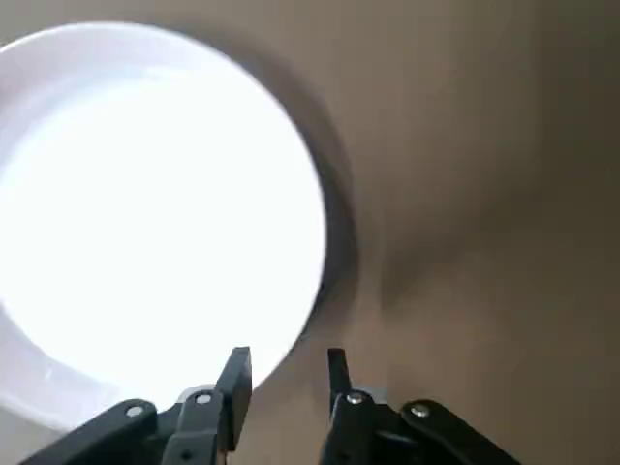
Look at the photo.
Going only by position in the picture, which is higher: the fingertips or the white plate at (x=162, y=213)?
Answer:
the white plate at (x=162, y=213)
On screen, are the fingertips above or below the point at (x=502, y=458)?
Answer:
above
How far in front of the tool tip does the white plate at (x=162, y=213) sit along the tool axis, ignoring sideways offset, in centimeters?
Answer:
approx. 4 centimeters
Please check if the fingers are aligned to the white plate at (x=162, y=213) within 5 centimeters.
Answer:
nope
